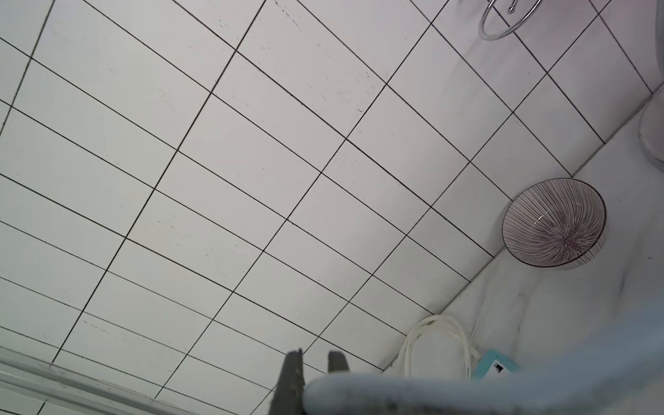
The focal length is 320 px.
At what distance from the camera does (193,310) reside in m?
0.464

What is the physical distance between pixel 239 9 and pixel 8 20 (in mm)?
218

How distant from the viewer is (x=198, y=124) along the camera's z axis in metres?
0.353

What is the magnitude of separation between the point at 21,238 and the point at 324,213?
377 millimetres

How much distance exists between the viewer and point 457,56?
14.66 inches

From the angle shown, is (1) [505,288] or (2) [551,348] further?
(1) [505,288]

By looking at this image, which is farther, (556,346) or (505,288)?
(505,288)

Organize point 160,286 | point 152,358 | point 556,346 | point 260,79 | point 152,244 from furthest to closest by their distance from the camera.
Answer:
point 152,358
point 160,286
point 152,244
point 556,346
point 260,79

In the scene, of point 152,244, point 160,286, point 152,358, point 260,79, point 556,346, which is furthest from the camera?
point 152,358

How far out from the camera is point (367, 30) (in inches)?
13.44

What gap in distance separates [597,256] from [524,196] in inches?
3.79

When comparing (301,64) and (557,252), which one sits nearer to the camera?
(301,64)

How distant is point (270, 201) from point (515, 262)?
1.118 feet

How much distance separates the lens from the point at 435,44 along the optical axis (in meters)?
0.361

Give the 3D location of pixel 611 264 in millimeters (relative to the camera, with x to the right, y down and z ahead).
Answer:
(304, 56, 376)

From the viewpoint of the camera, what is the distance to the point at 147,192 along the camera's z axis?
0.376 m

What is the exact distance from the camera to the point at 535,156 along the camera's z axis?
44.9 centimetres

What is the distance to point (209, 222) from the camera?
1.343ft

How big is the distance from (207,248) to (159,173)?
113mm

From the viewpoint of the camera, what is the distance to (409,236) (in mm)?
472

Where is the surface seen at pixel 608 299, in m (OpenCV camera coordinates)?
(0.290, 0.089, 0.364)

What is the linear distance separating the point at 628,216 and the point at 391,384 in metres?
0.440

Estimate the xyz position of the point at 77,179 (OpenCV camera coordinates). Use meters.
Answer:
(-0.299, -0.031, 0.354)
